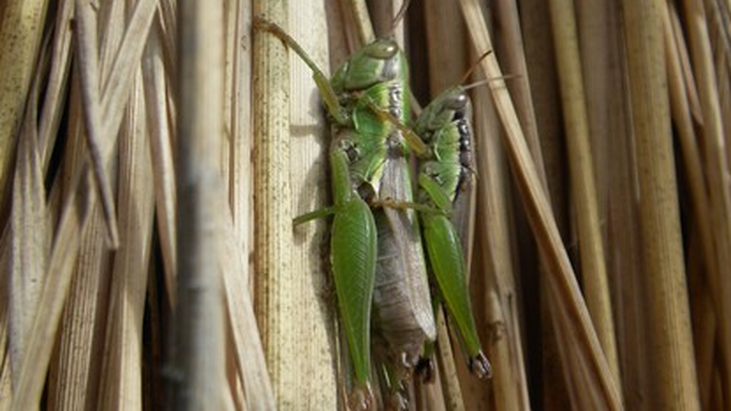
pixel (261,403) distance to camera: 7.7 cm.
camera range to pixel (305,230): 9.3 cm.
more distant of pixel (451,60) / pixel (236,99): Pixel (451,60).
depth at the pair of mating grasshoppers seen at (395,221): 10.0 cm.
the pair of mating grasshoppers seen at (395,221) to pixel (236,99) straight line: 1.8 cm.
